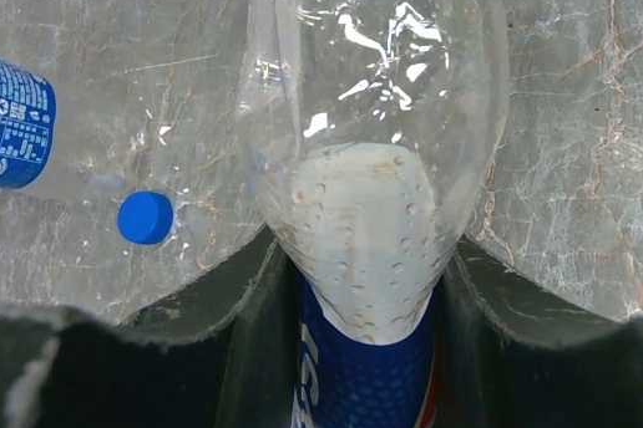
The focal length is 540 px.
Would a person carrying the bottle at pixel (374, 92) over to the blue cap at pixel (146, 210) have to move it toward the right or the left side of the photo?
left
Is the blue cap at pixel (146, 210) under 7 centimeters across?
yes
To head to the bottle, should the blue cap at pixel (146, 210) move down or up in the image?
up
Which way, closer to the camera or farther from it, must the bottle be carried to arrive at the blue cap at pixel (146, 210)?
farther
